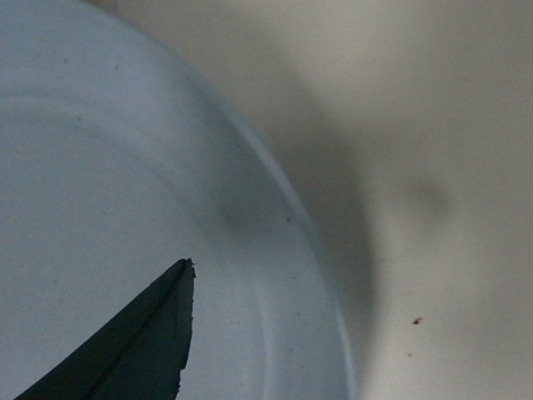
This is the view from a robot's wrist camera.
The camera sees the blue plate @ 96,223 at a depth of 13.9 centimetres.
The blue plate @ 96,223 is positioned to the gripper's left.
